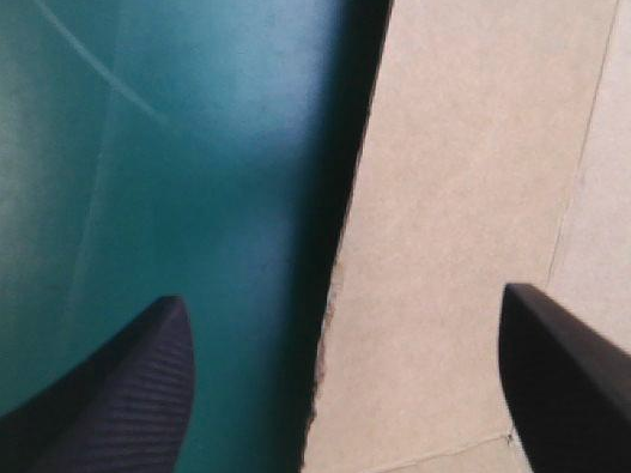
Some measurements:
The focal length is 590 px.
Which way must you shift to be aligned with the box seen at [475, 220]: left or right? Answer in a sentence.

To reach the box seen at [475, 220], the hand has to go right.

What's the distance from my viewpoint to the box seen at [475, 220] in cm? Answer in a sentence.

The estimated depth of the box seen at [475, 220] from the camera is 20.8 centimetres.

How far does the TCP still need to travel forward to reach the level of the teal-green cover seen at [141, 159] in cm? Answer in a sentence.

The axial distance from the jaws to the teal-green cover seen at [141, 159] is 7.3 centimetres.

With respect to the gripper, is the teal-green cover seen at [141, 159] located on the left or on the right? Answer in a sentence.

From the hand's current position, the teal-green cover seen at [141, 159] is to the left.

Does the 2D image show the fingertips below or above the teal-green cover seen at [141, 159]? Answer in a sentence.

The fingertips appear below the teal-green cover seen at [141, 159] in the 2D image.

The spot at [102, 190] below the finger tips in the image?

No.

